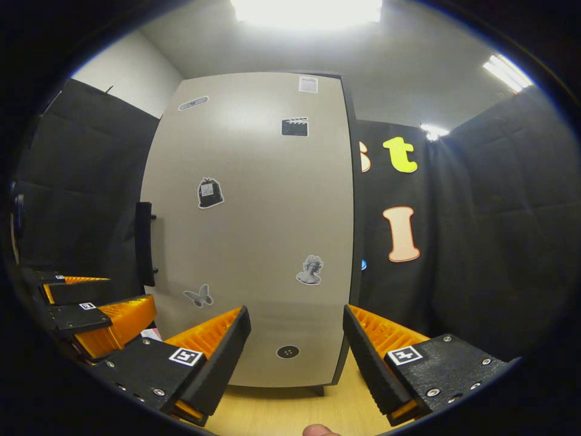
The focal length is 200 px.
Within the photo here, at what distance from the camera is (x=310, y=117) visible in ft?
0.942

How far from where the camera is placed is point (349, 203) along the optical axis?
0.279 metres

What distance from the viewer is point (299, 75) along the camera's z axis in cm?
29.9

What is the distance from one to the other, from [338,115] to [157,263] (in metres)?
0.403

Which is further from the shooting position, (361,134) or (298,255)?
(361,134)

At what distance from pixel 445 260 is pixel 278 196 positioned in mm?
908

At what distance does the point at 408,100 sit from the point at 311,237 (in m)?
1.573

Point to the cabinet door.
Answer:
[253, 241]

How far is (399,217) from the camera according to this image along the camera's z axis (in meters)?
0.818

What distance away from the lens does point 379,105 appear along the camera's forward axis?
1047mm

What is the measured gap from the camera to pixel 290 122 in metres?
0.280

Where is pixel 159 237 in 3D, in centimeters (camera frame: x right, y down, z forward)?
(-19.0, 3.0, 23.2)

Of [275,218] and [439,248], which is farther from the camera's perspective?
[439,248]

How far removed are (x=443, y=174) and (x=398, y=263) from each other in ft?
2.029

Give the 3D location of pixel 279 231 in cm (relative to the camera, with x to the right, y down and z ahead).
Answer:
(-1.4, 2.0, 26.0)

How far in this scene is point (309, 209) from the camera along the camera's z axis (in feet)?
0.883

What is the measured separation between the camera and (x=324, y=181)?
0.908 ft

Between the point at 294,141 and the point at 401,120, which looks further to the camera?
the point at 401,120
